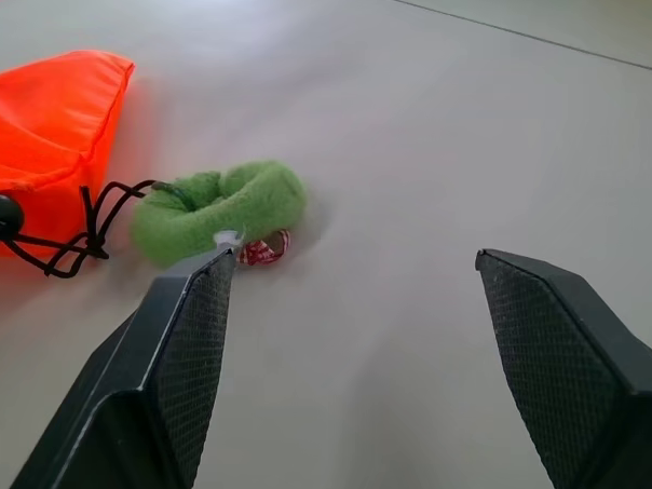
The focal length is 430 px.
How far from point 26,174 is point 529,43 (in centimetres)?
29.8

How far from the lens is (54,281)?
18.2 cm

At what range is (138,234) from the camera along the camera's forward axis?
180mm

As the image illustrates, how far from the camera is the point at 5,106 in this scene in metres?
0.222

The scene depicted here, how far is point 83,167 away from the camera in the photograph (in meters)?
0.194

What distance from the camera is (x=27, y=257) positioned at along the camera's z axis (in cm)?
18.5

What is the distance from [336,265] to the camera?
0.170m

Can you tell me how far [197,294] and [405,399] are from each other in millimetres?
67

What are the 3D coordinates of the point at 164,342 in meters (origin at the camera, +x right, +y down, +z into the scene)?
(-0.024, 0.015, 0.062)

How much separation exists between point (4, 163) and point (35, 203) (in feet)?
0.099

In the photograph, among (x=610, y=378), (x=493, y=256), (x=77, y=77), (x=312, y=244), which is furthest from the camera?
(x=77, y=77)

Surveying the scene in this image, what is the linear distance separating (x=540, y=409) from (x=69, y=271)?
0.614ft

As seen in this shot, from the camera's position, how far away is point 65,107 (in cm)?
22.6

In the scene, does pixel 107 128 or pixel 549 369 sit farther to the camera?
pixel 107 128

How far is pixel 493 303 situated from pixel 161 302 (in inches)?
2.76

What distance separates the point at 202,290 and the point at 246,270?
0.323 feet

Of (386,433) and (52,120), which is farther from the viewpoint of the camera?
(52,120)

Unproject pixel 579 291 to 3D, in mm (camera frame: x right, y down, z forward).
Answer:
(43, 8, 72)

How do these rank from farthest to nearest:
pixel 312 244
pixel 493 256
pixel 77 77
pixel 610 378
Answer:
pixel 77 77, pixel 312 244, pixel 493 256, pixel 610 378

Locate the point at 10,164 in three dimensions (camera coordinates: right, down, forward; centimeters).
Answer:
(-14.4, -3.6, 18.8)

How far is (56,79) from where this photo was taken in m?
0.243

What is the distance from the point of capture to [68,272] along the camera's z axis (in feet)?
0.605

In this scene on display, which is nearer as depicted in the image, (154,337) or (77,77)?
(154,337)
